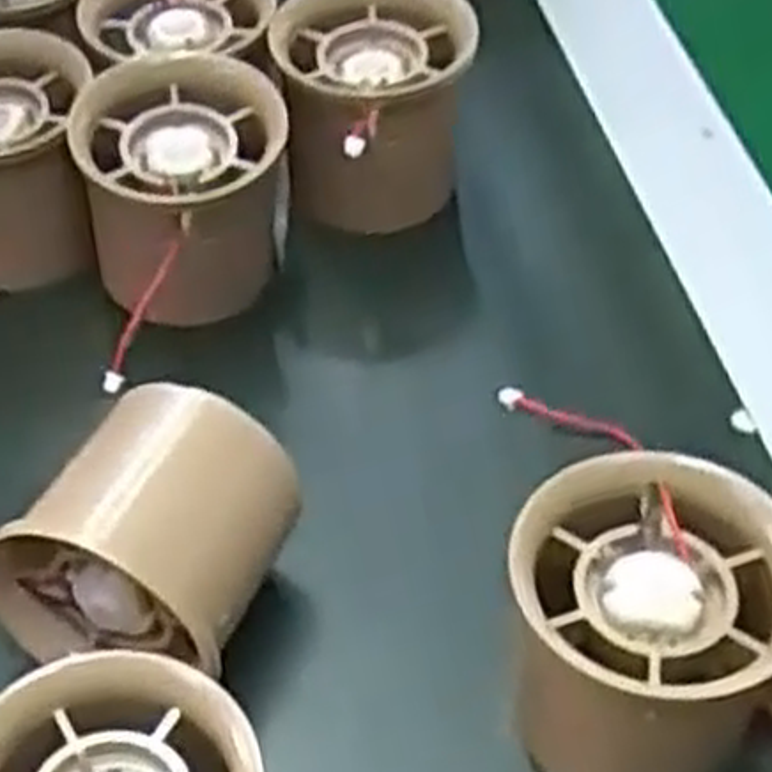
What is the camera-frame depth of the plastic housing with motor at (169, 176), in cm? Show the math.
Edge pixels: (178, 55), (178, 328)
Actual size across the line of sight ≈ 7.4 cm
Size in pixels = 328 − 55 = 273 px
Focal length ≈ 1390 px
Depth = focal length × actual size / size in pixels = 1390 × 7.4 / 273 = 37.7 cm
